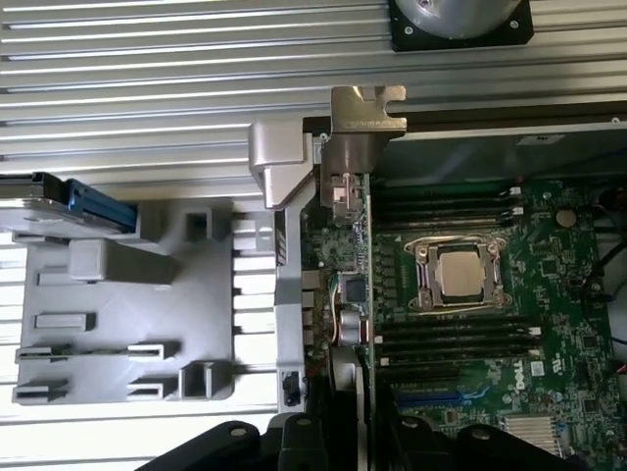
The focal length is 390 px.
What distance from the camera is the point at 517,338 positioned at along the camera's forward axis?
36.5 centimetres

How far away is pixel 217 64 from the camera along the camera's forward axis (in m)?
0.441

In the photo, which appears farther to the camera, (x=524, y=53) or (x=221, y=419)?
(x=524, y=53)

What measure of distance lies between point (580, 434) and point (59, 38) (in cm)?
70.2

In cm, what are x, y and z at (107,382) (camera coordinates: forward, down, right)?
(38.4, 14.3, -20.7)

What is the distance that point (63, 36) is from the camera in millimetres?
454

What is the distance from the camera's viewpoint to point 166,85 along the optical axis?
1.438 feet

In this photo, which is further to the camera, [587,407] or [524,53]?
[524,53]

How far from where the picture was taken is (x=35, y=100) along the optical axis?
44.0 centimetres

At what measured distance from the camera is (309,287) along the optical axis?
0.353 metres

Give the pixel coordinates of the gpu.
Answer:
(363, 137)

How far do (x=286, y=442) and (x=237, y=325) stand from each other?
1.045 feet

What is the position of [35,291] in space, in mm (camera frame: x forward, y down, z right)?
(398, 54, -289)

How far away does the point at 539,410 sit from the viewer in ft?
1.182

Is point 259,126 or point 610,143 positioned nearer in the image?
point 259,126

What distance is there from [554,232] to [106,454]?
503mm

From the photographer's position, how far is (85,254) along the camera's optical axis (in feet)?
0.861

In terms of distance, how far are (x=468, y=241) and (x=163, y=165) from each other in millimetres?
334
